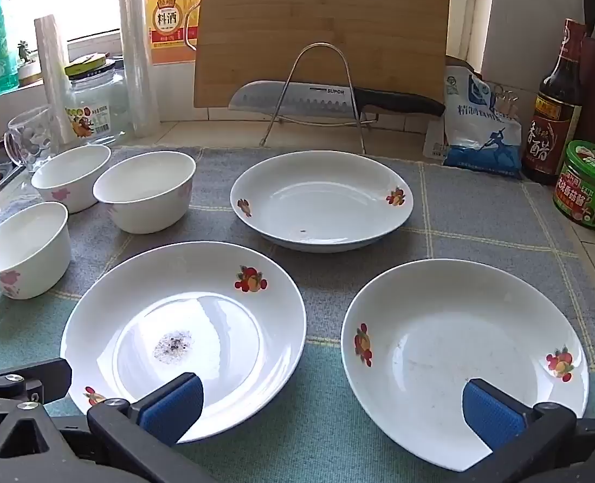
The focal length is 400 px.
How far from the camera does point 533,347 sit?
270mm

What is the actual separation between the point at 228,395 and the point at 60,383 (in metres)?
0.12

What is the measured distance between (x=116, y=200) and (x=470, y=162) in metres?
0.45

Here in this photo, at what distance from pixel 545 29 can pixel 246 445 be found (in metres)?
0.65

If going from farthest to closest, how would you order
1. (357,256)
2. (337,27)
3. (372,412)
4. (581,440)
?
1. (337,27)
2. (357,256)
3. (372,412)
4. (581,440)

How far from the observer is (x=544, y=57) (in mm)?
493

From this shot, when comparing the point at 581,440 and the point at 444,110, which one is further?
the point at 444,110

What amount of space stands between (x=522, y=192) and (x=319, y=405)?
1.328 ft

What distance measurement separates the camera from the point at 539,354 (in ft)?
0.86

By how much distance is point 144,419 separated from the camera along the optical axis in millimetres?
93

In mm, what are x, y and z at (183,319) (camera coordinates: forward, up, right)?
(302, -59, -90)

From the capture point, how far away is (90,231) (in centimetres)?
41.3

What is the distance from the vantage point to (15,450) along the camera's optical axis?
6.4cm

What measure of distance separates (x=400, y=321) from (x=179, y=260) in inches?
7.34

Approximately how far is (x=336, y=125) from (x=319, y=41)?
0.15m

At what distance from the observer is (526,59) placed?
507 mm

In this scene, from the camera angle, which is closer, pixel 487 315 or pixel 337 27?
pixel 487 315

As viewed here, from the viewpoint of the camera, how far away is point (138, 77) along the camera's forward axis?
575mm

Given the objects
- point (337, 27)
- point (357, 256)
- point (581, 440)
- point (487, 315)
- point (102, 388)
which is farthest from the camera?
point (337, 27)

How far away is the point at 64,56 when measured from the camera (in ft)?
1.86

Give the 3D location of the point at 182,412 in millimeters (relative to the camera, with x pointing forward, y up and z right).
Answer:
(113, -52, -36)

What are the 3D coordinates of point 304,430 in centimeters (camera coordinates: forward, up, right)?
(23.6, -11.9, 0.3)

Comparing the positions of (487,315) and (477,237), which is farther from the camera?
(477,237)
